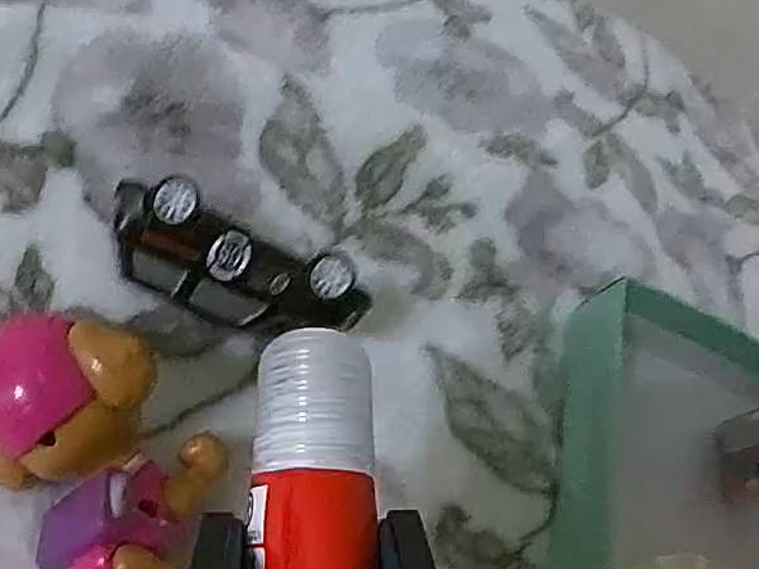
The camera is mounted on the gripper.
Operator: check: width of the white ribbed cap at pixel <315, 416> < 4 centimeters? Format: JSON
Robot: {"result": true}
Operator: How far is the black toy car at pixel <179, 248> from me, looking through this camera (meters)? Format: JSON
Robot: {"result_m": 0.194}
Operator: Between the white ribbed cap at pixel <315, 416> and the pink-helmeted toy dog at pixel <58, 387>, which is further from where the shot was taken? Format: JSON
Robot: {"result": "pink-helmeted toy dog"}
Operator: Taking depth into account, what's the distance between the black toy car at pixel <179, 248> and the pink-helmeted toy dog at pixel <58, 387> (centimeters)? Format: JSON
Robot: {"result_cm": 5.0}
